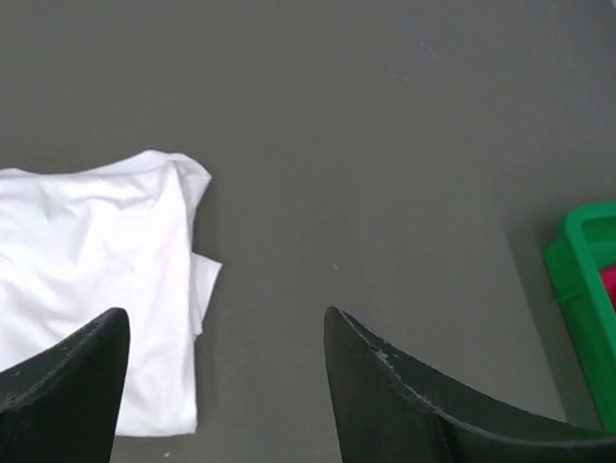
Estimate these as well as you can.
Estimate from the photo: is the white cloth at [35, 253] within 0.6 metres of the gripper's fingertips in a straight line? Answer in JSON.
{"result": true}
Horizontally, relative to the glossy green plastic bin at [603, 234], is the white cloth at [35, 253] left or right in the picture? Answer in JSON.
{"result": "left"}
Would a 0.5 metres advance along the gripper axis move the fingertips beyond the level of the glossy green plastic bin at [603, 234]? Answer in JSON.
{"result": true}
